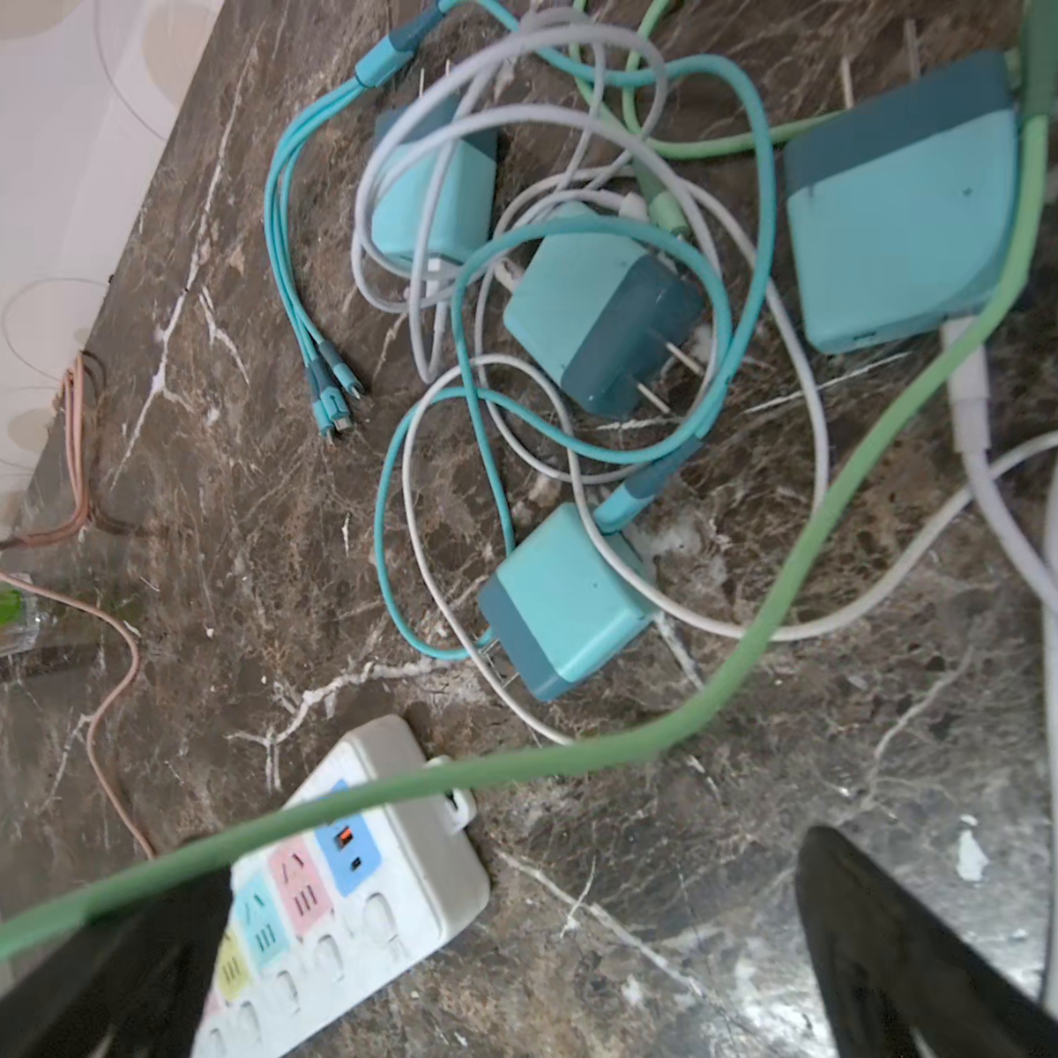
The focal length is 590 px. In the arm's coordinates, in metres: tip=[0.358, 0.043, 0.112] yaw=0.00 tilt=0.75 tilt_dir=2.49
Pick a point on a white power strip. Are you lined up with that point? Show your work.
White power strip: at (352, 897)
Where the gripper would land, going straight down: (716, 699)
Error right in the picture ~ -0.130 m
Error up in the picture ~ -0.092 m
Picture right, in the arm's axes = (cos(yaw), sin(yaw)) = (cos(0.00), sin(0.00)) = (1.000, 0.000)
Picture up, in the arm's axes = (-sin(yaw), cos(yaw)) = (0.000, 1.000)
Move = error right * picture right + error up * picture up = -0.130 * (1.000, 0.000) + (-0.092) * (0.000, 1.000) = (-0.130, -0.092) m
New position = tip + move = (0.358, 0.043) + (-0.130, -0.092) = (0.228, -0.049) m
Distance to move = sqrt((-0.130)**2 + (-0.092)**2) = 0.159 m
Lined up (within 0.02 m)? 0.159 >= 0.02, so no
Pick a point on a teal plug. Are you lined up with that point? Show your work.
Teal plug: at (905, 174)
Where the gripper would land, going straight down: (716, 699)
Error right in the picture ~ 0.046 m
Error up in the picture ~ 0.118 m
Picture right, in the arm's axes = (cos(yaw), sin(yaw)) = (cos(0.00), sin(0.00)) = (1.000, 0.000)
Picture up, in the arm's axes = (-sin(yaw), cos(yaw)) = (0.000, 1.000)
Move = error right * picture right + error up * picture up = 0.046 * (1.000, 0.000) + 0.118 * (0.000, 1.000) = (0.046, 0.118) m
New position = tip + move = (0.358, 0.043) + (0.046, 0.118) = (0.404, 0.161) m
Distance to move = sqrt(0.046**2 + 0.118**2) = 0.127 m
Lined up (within 0.02 m)? 0.127 >= 0.02, so no
